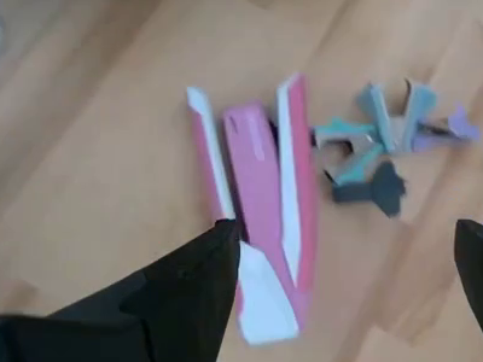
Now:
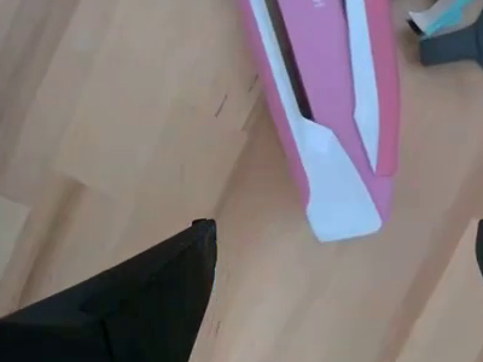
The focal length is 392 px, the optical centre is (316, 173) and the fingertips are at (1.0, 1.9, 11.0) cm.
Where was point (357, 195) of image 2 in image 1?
[281, 306]
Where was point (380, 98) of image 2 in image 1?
[302, 229]
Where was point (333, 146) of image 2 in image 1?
[265, 266]
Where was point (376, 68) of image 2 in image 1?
[299, 206]
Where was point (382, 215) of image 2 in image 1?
[299, 322]
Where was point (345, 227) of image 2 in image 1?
[270, 332]
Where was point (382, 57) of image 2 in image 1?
[304, 198]
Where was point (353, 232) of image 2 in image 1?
[275, 336]
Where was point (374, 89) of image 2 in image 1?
[298, 222]
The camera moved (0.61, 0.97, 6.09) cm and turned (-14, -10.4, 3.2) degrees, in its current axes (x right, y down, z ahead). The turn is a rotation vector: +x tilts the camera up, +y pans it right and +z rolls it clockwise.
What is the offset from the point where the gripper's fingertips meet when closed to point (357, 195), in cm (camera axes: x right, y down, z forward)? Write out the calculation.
Same point in image 1: (281, 306)
Lens distortion: small
With the camera's turn undone = (281, 306) rotated by (14, 10.4, -3.2) degrees = (357, 205)
Disparity in y = 205 - 195 = 10 px
Pixels from centre = 205 - 173 = 32 px
Depth = (focal length * move down - pixels from centre * move ahead) / disparity = (392 * 0.97 - 32 * 6.09) / 10 = (380.24 - 194.88) / 10 = 185.36 / 10 = 18.5 cm
Right of the camera = (x - centre x) * depth / focal length = (357 - 316) * 18.5 / 392 = 1.9 cm
Down from the camera = (y - centre y) * depth / focal length = (195 - 173) * 18.5 / 392 = 1.0 cm
Offset = (right, down, depth) - fingertips = (1.9, 1.0, 18.5) - (1.0, 1.9, 11.0) = (0.9, -0.9, 7.5) cm
Between the fingers? no
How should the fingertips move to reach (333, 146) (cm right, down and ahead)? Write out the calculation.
Same point in image 1: (265, 266)
Lens distortion: small
With the camera's turn undone = (265, 266) rotated by (14, 10.4, -3.2) degrees = (340, 169)
Disparity in y = 169 - 146 = 23 px
Pixels from centre = 169 - 173 = -4 px
Depth = (focal length * move down - pixels from centre * move ahead) / disparity = (392 * 0.97 - (-4) * 6.09) / 23 = (380.24 - (-24.36)) / 23 = 404.6 / 23 = 17.6 cm
Right of the camera = (x - centre x) * depth / focal length = (333 - 316) * 17.6 / 392 = 0.8 cm
Down from the camera = (y - centre y) * depth / focal length = (146 - 173) * 17.6 / 392 = -1.2 cm
Offset = (right, down, depth) - fingertips = (0.8, -1.2, 17.6) - (1.0, 1.9, 11.0) = (-0.2, -3.1, 6.6) cm
Between the fingers? no
